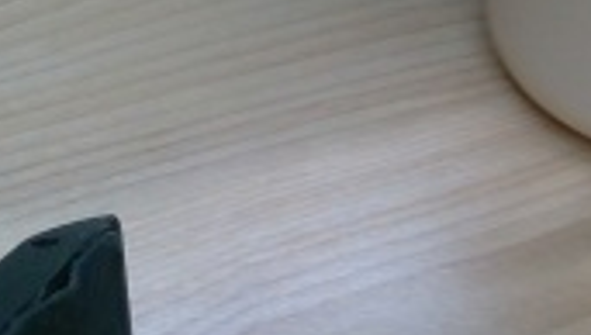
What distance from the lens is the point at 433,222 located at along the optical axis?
0.158 meters

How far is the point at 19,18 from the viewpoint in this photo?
19.7 cm

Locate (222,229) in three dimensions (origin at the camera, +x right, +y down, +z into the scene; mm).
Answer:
(-15, 13, 158)

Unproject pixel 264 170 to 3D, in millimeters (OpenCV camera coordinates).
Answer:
(-7, 1, 167)

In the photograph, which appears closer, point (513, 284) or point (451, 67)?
point (513, 284)

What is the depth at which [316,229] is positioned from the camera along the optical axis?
158mm

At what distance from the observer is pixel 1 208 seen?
162 millimetres

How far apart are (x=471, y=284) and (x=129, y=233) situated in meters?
0.071

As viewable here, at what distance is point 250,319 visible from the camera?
145 millimetres

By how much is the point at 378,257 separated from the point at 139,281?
48 millimetres

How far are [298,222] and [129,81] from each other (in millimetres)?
57

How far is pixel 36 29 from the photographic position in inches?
7.66

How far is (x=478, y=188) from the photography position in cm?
16.3

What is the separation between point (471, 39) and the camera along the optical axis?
191 mm

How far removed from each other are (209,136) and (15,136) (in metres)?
0.043

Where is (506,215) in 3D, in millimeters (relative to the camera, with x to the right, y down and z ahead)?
(45, 10, 159)

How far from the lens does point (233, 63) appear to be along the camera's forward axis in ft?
0.613

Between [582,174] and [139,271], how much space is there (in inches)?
3.87
